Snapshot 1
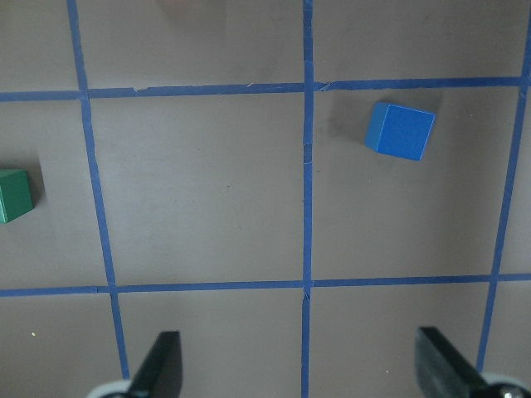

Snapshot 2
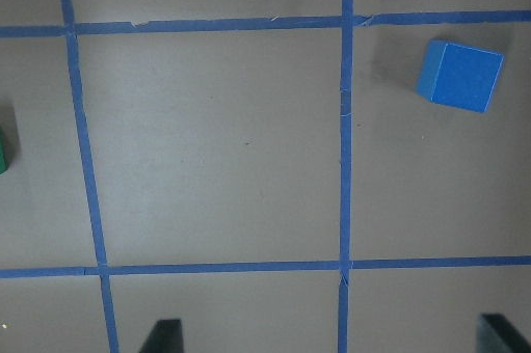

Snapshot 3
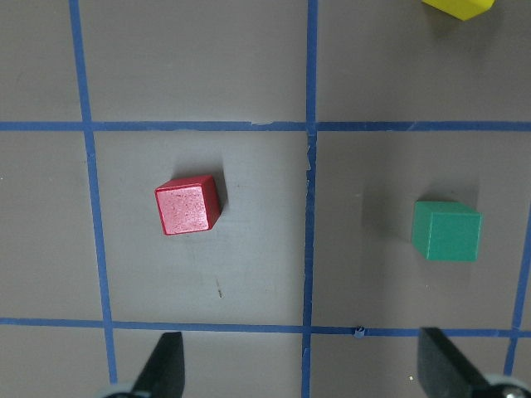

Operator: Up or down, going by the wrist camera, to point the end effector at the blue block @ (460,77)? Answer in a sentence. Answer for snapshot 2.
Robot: To point right at the blue block @ (460,77), the image-frame shift for the gripper is up.
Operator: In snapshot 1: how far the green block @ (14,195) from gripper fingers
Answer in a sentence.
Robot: Measured at the fingertips, my distance to the green block @ (14,195) is 396 millimeters.
